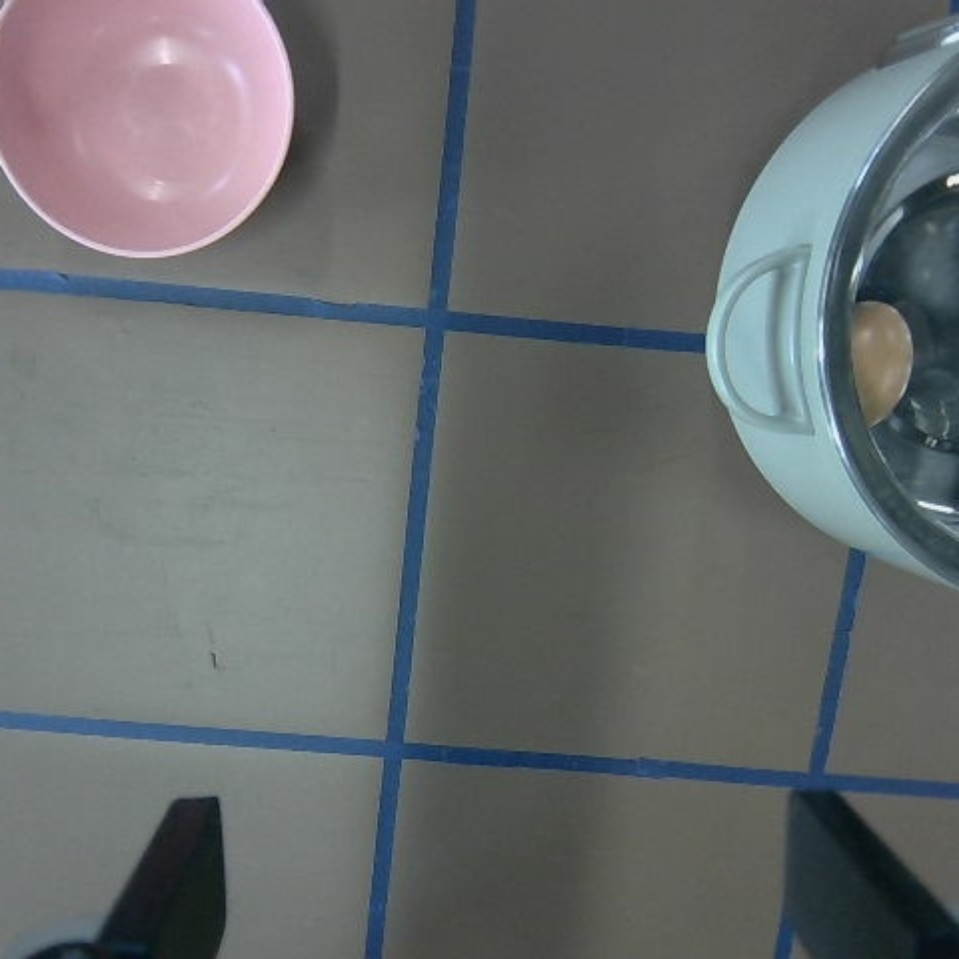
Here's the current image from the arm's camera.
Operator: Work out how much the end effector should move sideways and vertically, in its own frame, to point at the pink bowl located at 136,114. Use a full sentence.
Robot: Aligning the claw with the pink bowl located at 136,114 in the end effector's frame takes 152 millimetres left and 204 millimetres up.
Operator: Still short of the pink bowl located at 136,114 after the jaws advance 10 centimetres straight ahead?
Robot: yes
